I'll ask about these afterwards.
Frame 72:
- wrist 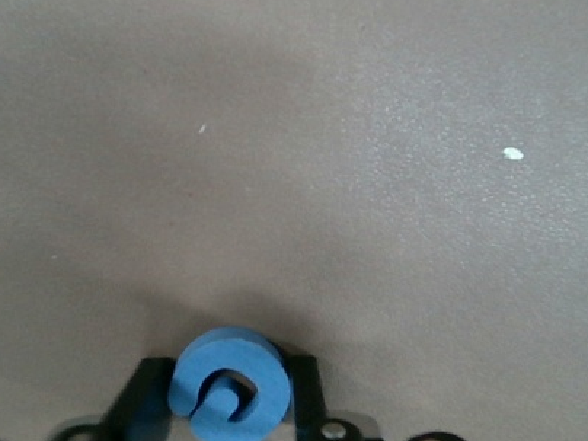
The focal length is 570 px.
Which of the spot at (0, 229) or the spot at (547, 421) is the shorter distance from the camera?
the spot at (0, 229)
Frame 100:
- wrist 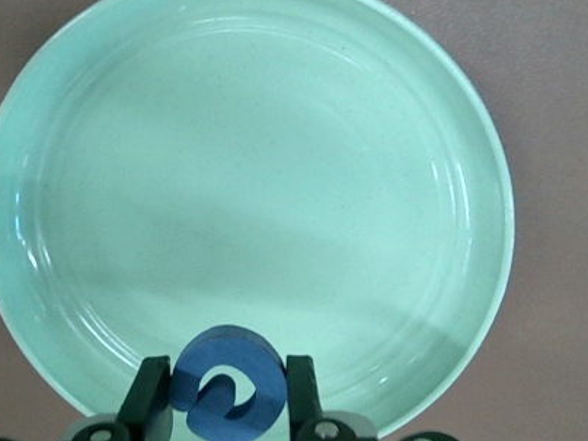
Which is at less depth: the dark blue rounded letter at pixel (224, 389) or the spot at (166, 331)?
the dark blue rounded letter at pixel (224, 389)
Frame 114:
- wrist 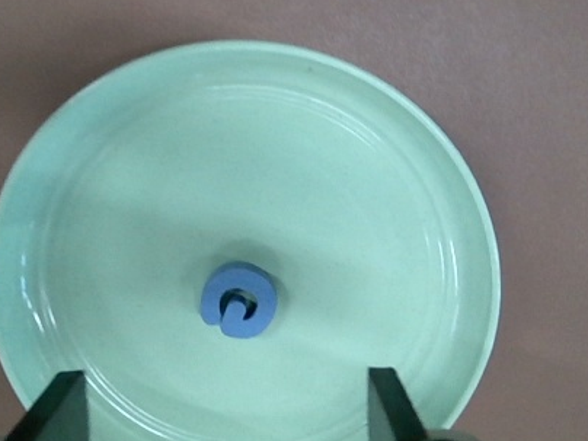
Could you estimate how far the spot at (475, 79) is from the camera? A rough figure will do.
0.22 m
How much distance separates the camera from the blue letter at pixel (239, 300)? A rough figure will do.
0.23 m
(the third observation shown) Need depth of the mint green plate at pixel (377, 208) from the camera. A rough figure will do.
0.23 m
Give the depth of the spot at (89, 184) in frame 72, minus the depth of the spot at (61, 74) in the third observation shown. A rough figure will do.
-0.07 m
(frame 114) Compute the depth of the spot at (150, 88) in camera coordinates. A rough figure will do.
0.20 m
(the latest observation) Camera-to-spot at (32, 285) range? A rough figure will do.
0.23 m
